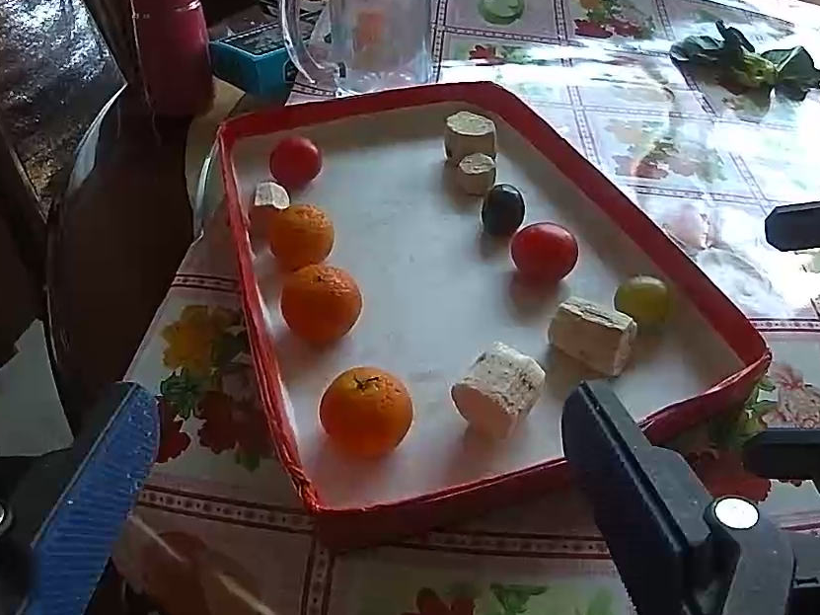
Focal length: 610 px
### If a strip of tape covers one side edge of the picture far enough to hide the red fruit at <545, 252> but not the orange at <364, 408>, which edge is it on: left or right?
right

### Of the red fruit at <545, 252> or the orange at <364, 408>, which one would someone be wrong to call the one on the left in this photo?
the red fruit

